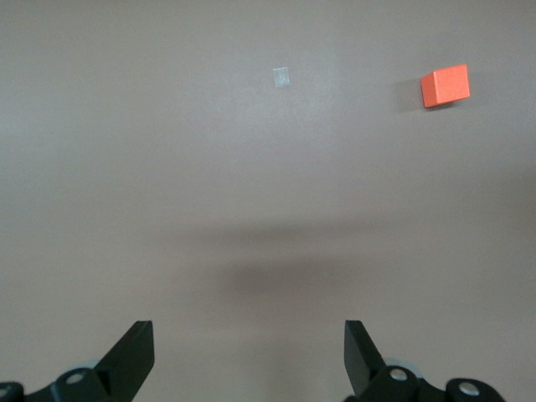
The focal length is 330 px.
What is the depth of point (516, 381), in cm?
59.8
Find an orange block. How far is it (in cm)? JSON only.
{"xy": [445, 85], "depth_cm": 48.7}
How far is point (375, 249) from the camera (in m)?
0.57
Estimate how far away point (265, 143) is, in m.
0.55
